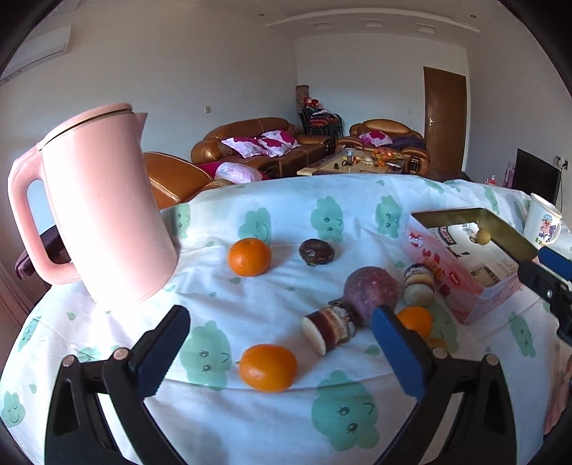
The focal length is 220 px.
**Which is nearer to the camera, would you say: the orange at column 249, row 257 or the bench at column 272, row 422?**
It's the bench.

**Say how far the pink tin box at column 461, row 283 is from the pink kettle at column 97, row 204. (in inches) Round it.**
Roughly 14 inches in a straight line.

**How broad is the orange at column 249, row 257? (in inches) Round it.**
2 inches wide.

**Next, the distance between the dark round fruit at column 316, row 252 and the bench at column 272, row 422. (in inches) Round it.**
Somewhere around 7 inches.

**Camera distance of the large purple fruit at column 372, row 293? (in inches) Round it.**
It's 6 inches away.

